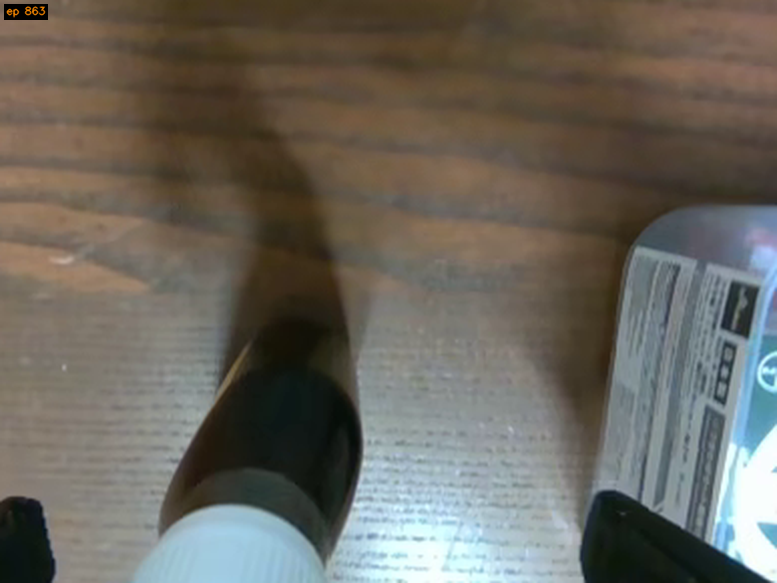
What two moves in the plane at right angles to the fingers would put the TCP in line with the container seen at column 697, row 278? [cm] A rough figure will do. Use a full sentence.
Lining the jaws up with the container seen at column 697, row 278 requires a translation of 9 cm right and 1 cm up.
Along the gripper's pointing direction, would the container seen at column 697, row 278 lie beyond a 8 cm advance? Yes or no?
No.
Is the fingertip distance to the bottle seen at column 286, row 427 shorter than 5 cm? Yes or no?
Yes.
